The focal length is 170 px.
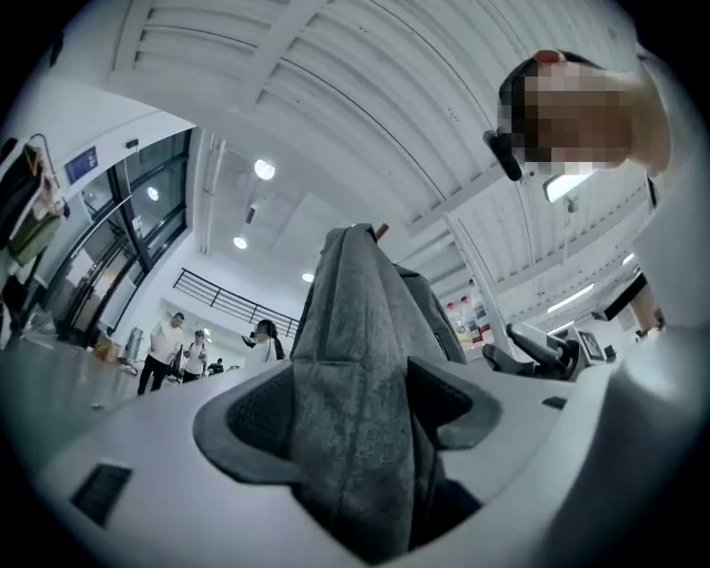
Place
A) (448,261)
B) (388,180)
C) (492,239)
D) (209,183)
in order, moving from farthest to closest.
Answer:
(209,183) → (492,239) → (388,180) → (448,261)

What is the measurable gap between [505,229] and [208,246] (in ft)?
21.667

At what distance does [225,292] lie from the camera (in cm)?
399.6

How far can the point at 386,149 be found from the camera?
3.974 feet

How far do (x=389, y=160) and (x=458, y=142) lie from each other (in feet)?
2.155

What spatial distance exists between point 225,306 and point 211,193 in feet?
9.559

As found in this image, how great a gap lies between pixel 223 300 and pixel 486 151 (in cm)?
587.8

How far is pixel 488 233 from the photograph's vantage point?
1.837 m

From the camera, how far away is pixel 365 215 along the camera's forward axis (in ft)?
5.908

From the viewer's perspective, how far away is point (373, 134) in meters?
1.115

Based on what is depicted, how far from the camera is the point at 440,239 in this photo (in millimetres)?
682

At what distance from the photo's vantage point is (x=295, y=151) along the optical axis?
120.8 cm

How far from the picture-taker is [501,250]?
202.1cm

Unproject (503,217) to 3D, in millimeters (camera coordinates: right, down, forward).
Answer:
(1858, -804, 1612)

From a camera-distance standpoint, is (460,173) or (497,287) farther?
(497,287)

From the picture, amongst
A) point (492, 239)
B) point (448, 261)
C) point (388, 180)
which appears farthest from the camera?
point (492, 239)

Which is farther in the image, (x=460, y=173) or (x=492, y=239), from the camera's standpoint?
(x=492, y=239)

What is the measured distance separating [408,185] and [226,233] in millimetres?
4548

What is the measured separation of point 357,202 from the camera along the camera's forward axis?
5.464 feet

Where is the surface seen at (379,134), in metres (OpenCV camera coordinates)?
(0.214, -1.216, 1.111)

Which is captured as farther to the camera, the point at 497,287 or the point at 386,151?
the point at 497,287

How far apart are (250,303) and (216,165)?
3519 millimetres

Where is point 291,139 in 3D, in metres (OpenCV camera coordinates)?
(-0.536, -1.228, 1.132)
